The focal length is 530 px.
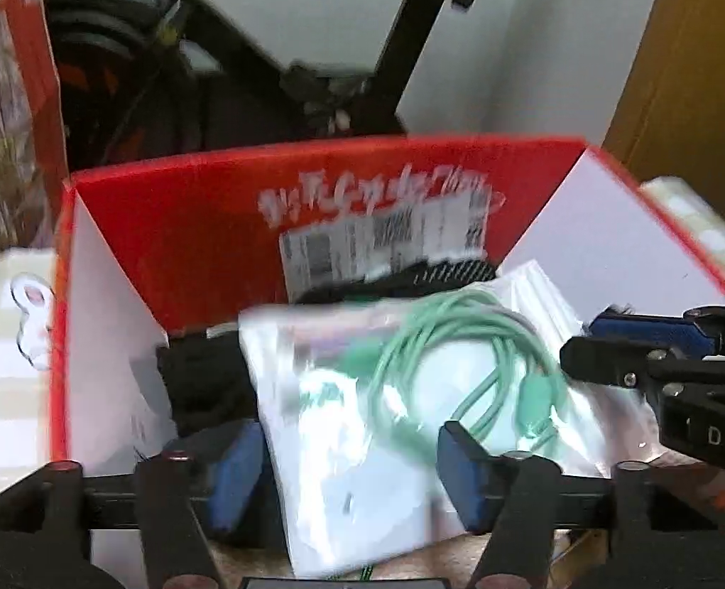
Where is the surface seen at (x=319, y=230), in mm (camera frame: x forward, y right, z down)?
(291, -23, -35)

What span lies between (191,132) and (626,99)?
762 mm

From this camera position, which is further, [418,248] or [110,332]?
[418,248]

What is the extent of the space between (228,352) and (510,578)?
19.3 centimetres

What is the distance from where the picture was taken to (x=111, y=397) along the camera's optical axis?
182mm

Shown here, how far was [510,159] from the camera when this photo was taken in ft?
0.995

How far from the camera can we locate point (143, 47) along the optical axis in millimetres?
785

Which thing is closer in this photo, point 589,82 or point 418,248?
point 418,248

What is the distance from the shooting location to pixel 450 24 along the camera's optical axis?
1086 millimetres

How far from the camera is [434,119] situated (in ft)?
4.143

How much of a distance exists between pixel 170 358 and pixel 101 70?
0.806 m

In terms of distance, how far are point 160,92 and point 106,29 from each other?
16.0cm

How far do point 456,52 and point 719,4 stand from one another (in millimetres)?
718

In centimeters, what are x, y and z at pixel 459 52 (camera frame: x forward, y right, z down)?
(113.6, 22.9, -56.3)

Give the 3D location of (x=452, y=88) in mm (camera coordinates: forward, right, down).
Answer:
(1206, 220, -498)

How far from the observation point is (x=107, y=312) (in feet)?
0.696

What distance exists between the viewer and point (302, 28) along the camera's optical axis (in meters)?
1.062

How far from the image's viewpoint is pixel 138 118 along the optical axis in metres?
0.893

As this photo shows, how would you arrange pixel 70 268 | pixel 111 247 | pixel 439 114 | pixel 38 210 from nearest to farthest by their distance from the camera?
pixel 70 268
pixel 111 247
pixel 38 210
pixel 439 114

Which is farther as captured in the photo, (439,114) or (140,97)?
(439,114)

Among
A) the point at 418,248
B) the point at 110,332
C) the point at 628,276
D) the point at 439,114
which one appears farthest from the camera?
the point at 439,114

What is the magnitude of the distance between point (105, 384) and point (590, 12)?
0.931 metres

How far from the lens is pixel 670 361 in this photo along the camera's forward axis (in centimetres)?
16.3
